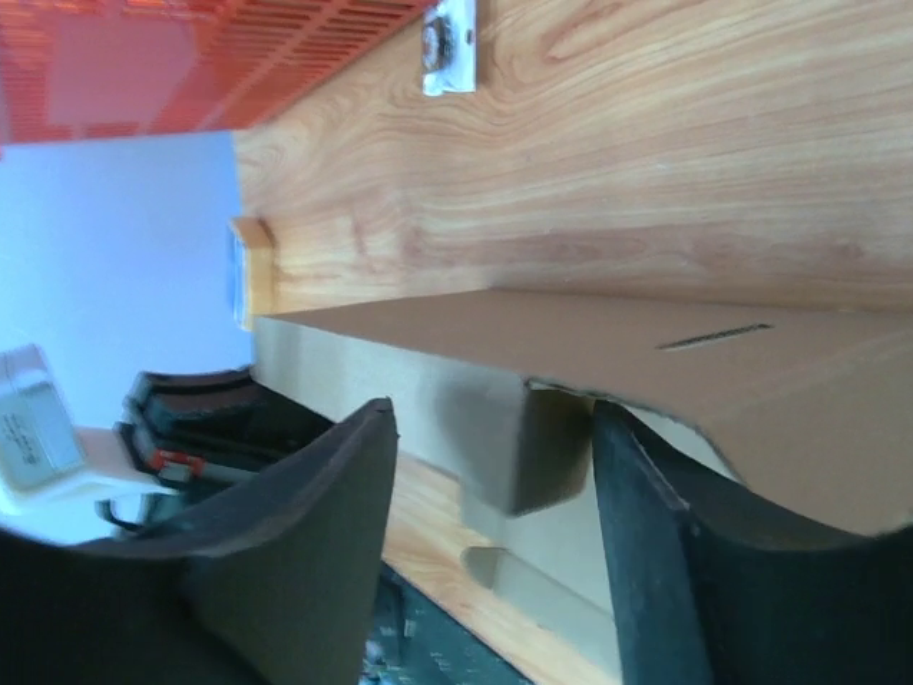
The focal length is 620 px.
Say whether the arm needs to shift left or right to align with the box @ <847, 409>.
That's right.
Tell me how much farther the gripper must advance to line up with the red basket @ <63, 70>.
Roughly 26.1 cm ahead of the tips.
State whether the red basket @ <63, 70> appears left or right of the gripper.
Going by the photo, left.
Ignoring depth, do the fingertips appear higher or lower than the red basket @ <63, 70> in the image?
In the image, the fingertips appear lower than the red basket @ <63, 70>.
